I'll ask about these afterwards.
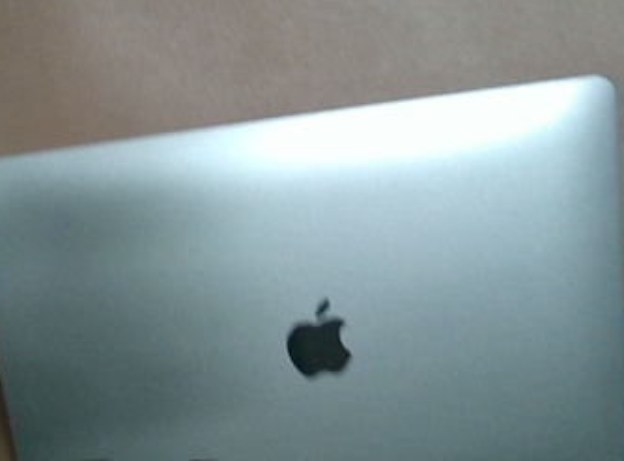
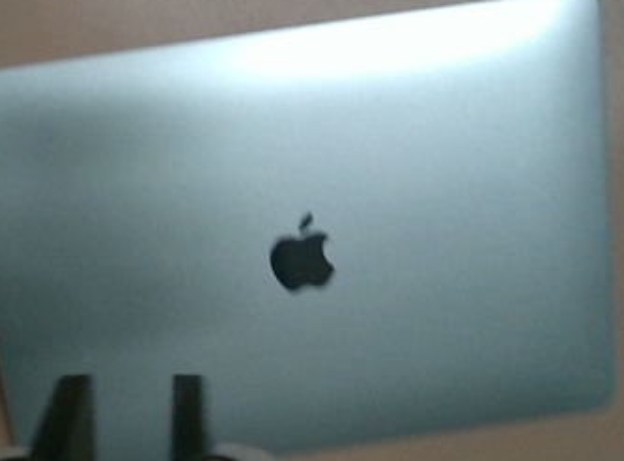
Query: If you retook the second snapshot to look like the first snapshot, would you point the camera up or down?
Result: up
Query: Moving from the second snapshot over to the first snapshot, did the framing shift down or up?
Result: up
